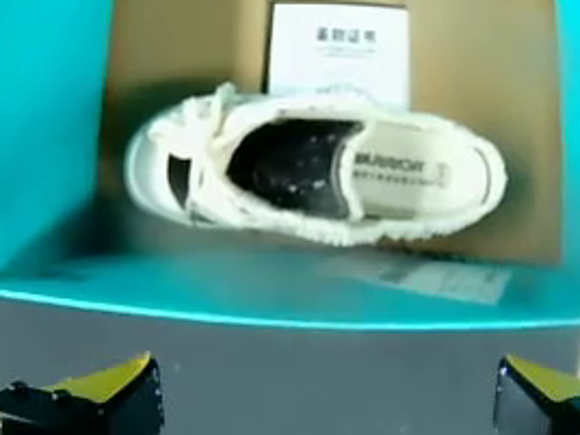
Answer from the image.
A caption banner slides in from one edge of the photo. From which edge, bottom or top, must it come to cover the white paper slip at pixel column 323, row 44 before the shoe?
top
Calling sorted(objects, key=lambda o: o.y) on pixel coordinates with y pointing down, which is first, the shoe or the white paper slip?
the white paper slip
